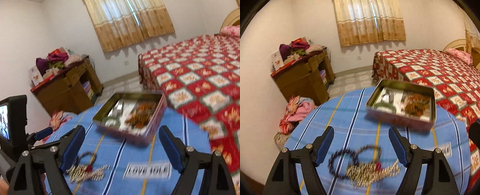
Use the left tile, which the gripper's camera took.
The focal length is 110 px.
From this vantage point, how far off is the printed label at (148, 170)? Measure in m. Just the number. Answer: 0.18
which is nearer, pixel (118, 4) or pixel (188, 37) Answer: pixel (118, 4)
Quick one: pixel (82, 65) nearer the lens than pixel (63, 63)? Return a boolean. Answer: false
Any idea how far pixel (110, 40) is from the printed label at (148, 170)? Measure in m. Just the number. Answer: 2.10
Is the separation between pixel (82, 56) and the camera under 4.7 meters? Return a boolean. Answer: true
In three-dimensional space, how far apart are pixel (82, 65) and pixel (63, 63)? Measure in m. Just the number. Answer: 0.37
